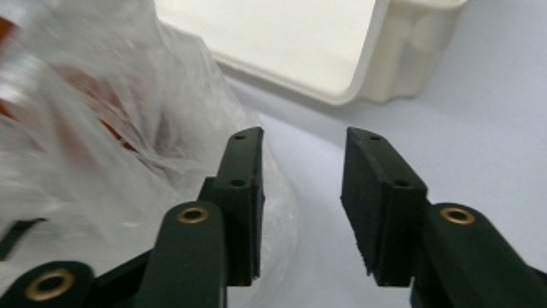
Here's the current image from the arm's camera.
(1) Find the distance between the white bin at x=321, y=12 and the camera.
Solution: I'd say 283 millimetres.
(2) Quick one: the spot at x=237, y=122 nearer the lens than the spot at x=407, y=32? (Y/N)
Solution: N.
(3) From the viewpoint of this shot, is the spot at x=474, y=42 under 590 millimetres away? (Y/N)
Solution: Y.
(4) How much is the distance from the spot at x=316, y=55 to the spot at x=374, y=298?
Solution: Around 163 millimetres, point to point.
